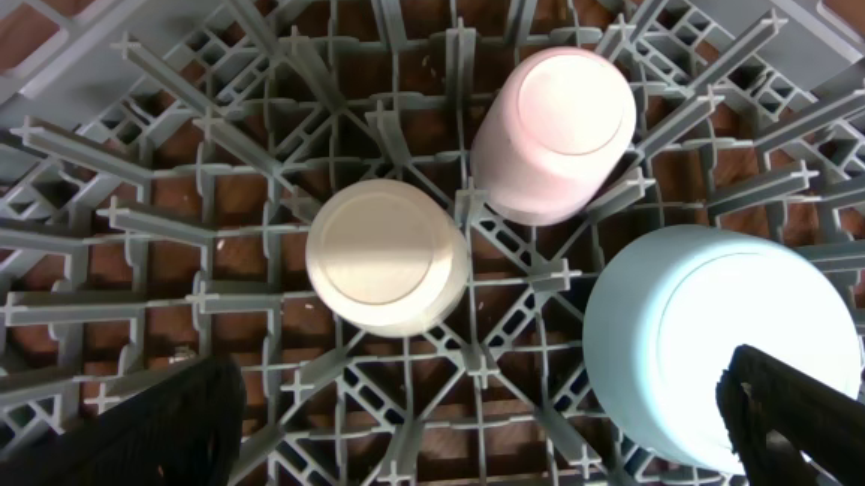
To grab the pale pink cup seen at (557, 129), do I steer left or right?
Right.

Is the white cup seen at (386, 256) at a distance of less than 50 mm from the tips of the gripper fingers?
No.

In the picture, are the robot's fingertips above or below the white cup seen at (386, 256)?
Below.

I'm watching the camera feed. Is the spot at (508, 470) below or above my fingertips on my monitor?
Below.

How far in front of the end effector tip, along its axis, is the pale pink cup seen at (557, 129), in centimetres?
12.6 cm.

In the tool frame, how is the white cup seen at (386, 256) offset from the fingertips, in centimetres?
Left by 3.4 cm, down by 2.2 cm, forward by 9.2 cm.

